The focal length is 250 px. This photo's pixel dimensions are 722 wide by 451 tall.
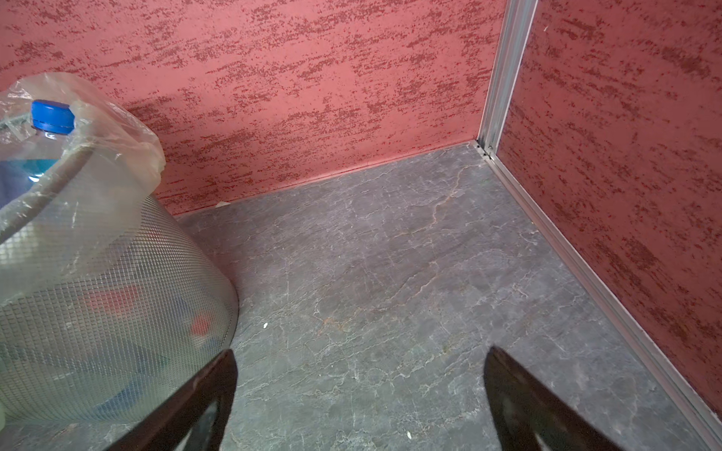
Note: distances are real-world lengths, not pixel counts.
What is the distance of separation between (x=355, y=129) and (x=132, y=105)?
0.382 m

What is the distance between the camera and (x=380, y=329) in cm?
35.3

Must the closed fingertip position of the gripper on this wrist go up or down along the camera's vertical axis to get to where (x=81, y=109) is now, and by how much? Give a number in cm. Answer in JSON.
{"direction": "up", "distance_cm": 13.9}

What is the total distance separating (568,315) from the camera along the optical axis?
324mm

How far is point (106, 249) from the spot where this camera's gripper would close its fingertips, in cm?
23.3

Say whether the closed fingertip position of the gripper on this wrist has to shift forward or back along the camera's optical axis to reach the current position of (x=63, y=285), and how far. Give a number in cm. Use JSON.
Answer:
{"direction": "forward", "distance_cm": 8.8}

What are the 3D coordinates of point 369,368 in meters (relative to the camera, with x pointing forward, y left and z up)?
(0.326, -0.017, -0.179)

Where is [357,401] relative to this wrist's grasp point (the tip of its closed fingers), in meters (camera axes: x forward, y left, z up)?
(0.213, -0.002, -0.156)

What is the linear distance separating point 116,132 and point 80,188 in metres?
0.068

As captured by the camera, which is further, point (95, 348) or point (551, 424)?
point (95, 348)

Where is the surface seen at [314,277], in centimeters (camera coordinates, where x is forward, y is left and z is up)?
(42.0, 6.9, -9.0)

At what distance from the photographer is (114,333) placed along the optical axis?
0.232 metres

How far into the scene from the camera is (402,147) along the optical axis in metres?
0.577

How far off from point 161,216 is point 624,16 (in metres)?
0.560

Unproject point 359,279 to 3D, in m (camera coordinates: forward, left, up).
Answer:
(0.404, -0.005, -0.090)

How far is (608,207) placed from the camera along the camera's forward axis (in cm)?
35.3

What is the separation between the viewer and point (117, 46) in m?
0.364

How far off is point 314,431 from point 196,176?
1.617 ft

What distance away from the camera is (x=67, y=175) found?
17.7 centimetres

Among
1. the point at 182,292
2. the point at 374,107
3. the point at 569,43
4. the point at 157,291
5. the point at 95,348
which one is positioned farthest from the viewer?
the point at 374,107

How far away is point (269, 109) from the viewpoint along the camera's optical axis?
1.519 feet

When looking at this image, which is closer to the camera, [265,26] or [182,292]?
[182,292]

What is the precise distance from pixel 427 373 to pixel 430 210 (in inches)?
9.79

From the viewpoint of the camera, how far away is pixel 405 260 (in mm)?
411

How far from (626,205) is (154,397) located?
24.60 inches

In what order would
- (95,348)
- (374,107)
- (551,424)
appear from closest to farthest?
(551,424)
(95,348)
(374,107)
